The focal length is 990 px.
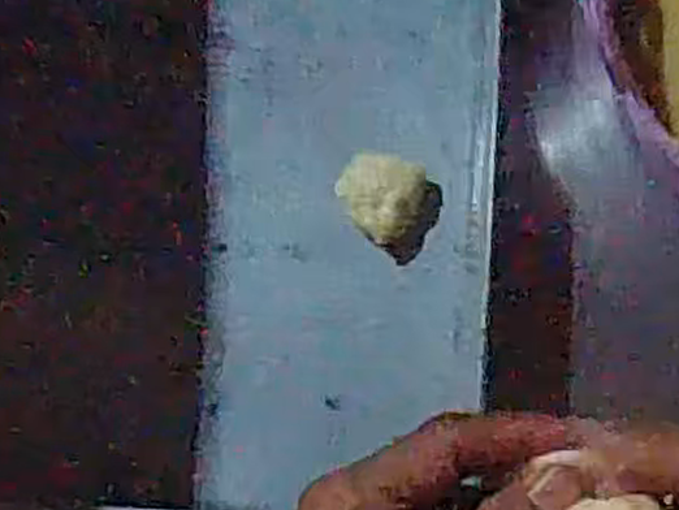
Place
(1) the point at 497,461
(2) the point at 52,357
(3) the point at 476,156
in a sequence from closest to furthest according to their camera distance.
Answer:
(1) the point at 497,461 < (2) the point at 52,357 < (3) the point at 476,156

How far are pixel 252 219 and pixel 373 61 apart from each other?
4.71 inches

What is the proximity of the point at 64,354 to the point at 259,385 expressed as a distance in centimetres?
10.2

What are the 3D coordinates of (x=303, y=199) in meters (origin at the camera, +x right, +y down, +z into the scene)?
(-0.020, -0.032, 0.568)

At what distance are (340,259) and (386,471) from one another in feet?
0.845

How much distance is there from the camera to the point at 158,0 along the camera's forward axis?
1.937ft

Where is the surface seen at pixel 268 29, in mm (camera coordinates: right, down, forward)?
(-43, -137, 591)

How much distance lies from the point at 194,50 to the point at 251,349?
0.182m

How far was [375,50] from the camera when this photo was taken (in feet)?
1.922

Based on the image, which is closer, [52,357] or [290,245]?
[52,357]

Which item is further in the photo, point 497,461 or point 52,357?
point 52,357

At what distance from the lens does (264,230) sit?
56.4 centimetres

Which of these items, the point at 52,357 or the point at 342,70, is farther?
the point at 342,70

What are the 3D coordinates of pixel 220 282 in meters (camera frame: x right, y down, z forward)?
(-0.066, 0.015, 0.553)

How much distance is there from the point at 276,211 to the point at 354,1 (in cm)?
14.0

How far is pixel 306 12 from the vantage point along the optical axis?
595 millimetres

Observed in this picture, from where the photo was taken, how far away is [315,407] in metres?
0.530

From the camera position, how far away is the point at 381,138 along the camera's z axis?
0.571 metres

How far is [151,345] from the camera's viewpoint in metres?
0.532

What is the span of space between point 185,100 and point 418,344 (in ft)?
0.638

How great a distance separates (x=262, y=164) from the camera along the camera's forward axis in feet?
1.875

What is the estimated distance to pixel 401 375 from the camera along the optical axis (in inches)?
20.95

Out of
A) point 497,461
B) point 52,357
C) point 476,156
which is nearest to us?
point 497,461
